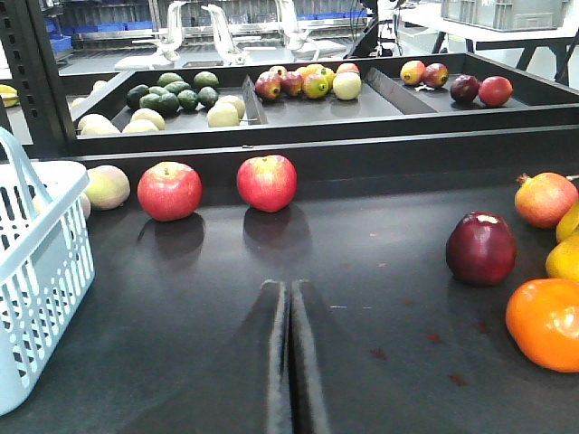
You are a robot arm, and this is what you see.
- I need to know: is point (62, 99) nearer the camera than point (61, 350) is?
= No
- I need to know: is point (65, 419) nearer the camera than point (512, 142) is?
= Yes
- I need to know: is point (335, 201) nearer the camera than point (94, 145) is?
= Yes
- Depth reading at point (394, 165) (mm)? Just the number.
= 847
